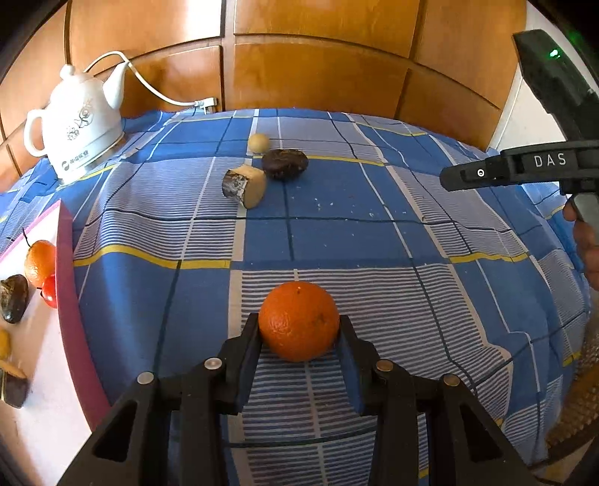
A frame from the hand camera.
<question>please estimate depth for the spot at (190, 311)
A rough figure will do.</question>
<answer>12cm</answer>
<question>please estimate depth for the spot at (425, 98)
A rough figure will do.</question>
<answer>38cm</answer>
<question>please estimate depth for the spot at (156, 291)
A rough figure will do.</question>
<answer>12cm</answer>
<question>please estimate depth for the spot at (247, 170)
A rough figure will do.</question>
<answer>17cm</answer>
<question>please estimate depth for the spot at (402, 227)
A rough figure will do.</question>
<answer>19cm</answer>
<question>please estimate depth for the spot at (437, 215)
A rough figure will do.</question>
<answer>21cm</answer>
